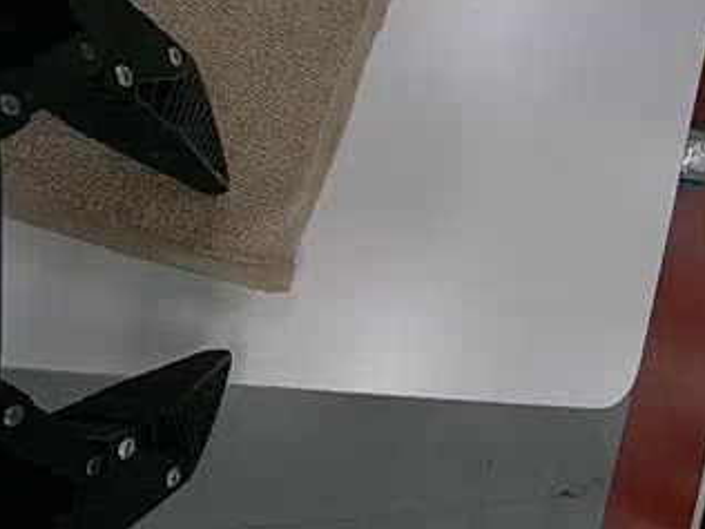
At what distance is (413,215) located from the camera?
244mm

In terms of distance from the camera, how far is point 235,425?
110.2cm

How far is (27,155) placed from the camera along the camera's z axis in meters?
0.165

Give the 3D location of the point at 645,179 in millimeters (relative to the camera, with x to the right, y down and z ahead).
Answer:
(218, -63, 337)

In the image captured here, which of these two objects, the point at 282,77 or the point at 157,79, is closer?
the point at 157,79

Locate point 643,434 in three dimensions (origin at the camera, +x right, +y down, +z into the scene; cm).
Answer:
(121.8, 71.2, 189.9)

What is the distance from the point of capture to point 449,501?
4.643 feet

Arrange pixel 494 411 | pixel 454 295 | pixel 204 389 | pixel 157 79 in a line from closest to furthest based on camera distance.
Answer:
1. pixel 157 79
2. pixel 204 389
3. pixel 454 295
4. pixel 494 411

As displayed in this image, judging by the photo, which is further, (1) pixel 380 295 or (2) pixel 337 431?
(2) pixel 337 431

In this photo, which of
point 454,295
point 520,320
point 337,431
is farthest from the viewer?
point 337,431

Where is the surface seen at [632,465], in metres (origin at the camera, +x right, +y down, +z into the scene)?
(1.158, 0.834, 1.883)

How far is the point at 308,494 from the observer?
1.201 m

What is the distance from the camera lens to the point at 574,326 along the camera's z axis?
0.315 metres

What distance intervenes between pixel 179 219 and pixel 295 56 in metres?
0.081

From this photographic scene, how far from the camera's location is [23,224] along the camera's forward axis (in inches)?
6.73

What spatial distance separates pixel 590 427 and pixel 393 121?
1841 millimetres

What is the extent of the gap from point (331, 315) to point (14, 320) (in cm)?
11.6

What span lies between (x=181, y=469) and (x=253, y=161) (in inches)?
4.49

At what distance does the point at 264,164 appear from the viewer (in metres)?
0.201

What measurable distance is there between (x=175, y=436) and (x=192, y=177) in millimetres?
89

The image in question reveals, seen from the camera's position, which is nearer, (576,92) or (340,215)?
(340,215)

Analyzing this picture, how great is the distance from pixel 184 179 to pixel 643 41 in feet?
1.072

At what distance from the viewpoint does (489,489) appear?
4.882ft
